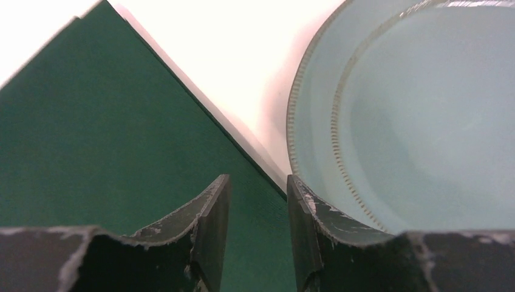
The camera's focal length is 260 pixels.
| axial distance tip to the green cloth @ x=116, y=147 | 53 millimeters |
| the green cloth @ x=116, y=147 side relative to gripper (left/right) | left |
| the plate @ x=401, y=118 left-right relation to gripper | right |
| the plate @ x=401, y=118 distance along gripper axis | 58 millimeters |
